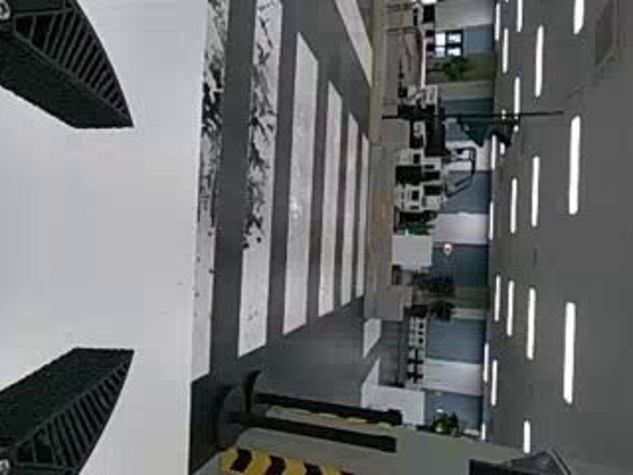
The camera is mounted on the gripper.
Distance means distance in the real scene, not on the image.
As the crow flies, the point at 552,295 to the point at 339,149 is 4.25 metres.
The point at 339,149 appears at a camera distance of 4.54 metres.
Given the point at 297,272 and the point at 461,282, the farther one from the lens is the point at 461,282.
